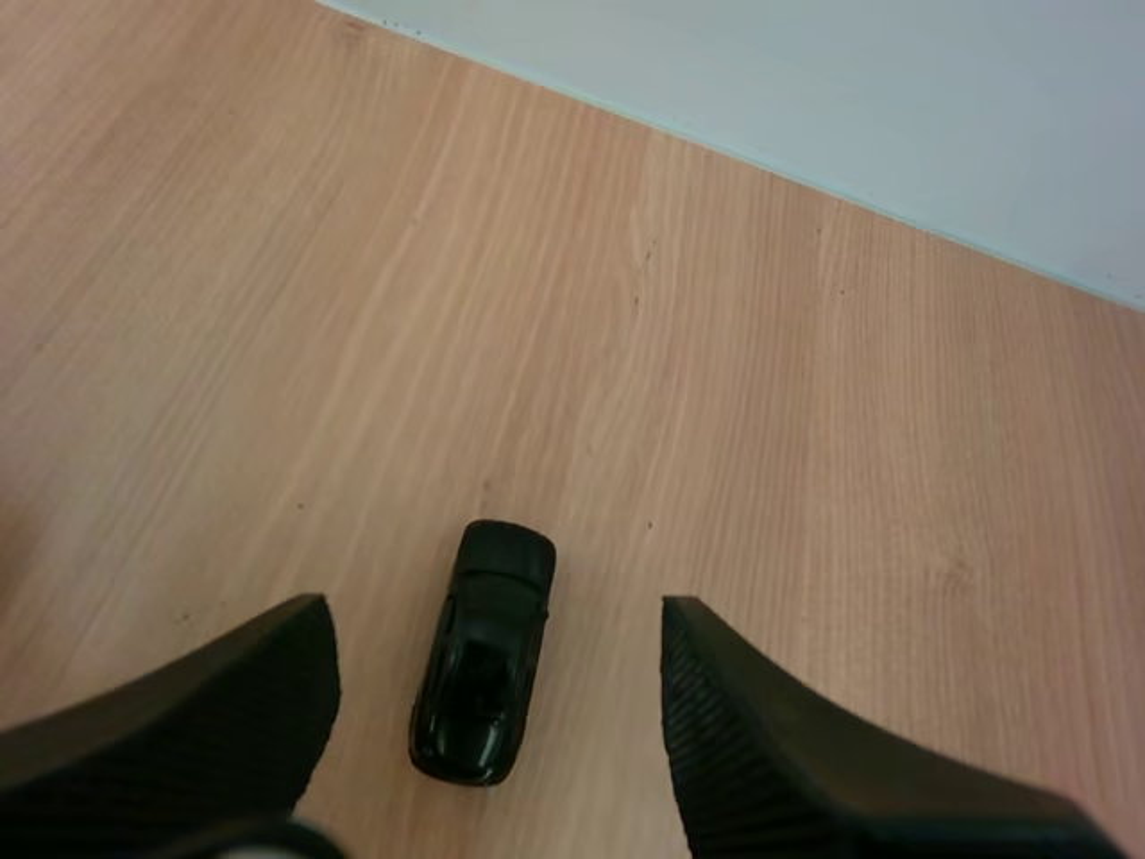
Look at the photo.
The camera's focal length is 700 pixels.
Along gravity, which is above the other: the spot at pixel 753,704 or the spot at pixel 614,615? the spot at pixel 753,704
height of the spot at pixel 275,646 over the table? around 9.0 cm
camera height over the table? around 20.0 cm
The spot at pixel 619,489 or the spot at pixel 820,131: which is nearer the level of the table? the spot at pixel 619,489
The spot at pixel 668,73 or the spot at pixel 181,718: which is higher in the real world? the spot at pixel 181,718
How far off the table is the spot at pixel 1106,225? around 3.1 cm
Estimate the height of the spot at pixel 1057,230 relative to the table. around 2.1 cm
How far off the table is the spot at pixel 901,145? around 3.2 cm
